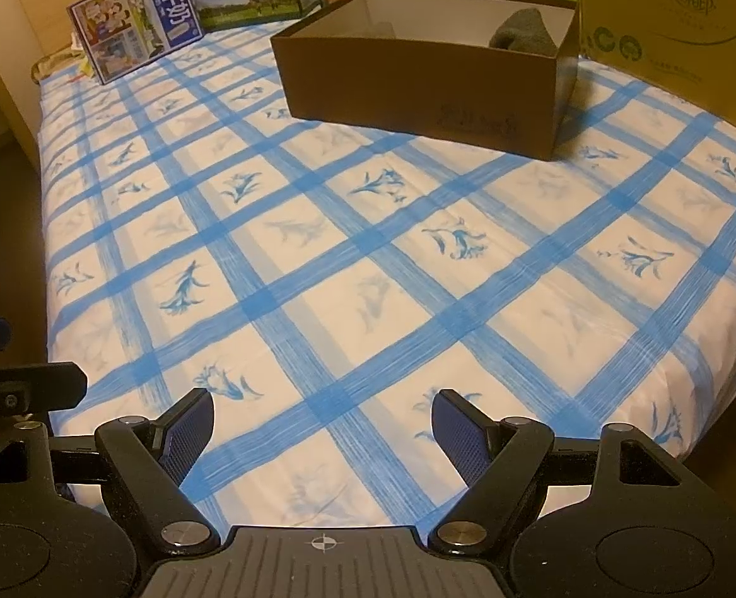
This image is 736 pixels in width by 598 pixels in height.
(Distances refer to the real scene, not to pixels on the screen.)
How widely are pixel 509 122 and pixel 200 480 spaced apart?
429mm

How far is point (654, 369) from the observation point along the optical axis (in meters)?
0.288

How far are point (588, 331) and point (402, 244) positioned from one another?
174 mm

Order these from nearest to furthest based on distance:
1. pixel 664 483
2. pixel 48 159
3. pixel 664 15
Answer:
pixel 664 483 → pixel 664 15 → pixel 48 159

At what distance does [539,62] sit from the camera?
0.381 meters

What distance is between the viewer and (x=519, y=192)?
1.418 feet

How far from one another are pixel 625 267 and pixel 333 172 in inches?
12.11

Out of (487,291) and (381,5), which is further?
(381,5)

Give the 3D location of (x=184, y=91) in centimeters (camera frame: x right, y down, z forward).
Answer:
(-32.0, -36.9, 73.6)

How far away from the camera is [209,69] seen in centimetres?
79.4

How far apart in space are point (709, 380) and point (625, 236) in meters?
0.149

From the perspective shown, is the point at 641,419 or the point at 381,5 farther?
the point at 381,5

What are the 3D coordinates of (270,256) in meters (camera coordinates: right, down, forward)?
(-0.088, -0.038, 0.420)

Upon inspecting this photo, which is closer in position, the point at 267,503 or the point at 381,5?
the point at 267,503

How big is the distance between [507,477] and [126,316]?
1.321 feet

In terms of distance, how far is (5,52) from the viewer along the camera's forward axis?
1216 millimetres

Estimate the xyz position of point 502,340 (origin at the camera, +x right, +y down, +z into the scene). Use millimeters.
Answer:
(97, 30, 330)

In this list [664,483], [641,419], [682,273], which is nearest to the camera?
[664,483]

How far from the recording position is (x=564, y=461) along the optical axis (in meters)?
0.087

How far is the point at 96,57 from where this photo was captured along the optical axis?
0.843 m

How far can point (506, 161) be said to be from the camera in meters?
0.468

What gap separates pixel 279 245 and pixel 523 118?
0.902 feet

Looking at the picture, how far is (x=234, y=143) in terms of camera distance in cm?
57.1
